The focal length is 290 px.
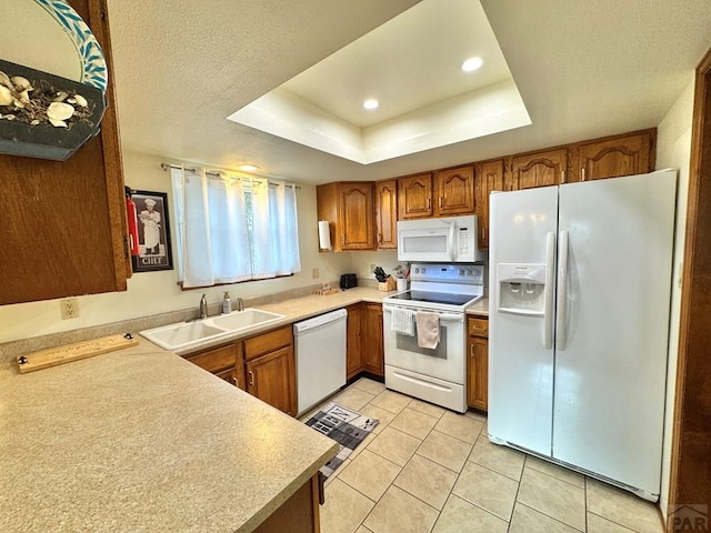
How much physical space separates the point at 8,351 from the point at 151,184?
123 centimetres

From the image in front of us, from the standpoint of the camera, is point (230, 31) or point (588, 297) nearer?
point (230, 31)

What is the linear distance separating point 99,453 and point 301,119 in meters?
1.89

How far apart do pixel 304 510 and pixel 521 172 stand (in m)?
2.55

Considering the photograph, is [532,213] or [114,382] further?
[532,213]

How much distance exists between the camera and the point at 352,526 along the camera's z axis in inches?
58.2

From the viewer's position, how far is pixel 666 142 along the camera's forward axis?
1656mm

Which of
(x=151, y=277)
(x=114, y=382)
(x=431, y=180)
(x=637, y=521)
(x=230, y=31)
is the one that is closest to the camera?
(x=230, y=31)

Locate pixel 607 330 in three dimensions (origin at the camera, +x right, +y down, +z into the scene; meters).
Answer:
(1.40, 0.35, 1.60)

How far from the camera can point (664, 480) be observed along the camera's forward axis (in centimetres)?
146

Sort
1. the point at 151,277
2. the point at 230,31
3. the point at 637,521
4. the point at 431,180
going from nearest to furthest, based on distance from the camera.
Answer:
the point at 230,31, the point at 637,521, the point at 151,277, the point at 431,180

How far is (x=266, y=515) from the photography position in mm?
600

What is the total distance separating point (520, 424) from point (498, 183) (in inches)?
71.6

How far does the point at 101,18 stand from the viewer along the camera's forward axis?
63 centimetres

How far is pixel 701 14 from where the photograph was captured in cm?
90

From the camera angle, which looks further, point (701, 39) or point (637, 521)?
point (637, 521)

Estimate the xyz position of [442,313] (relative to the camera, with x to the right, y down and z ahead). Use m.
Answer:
(0.71, 0.39, 2.35)

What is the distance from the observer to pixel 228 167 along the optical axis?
2.41m

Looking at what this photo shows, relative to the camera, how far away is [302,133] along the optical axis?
189 cm

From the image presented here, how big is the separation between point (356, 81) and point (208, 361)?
6.35 feet

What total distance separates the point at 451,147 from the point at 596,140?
38.6 inches

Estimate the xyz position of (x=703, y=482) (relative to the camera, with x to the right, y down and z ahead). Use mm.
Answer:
(1531, 950, 1266)

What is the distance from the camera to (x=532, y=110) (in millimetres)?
1552
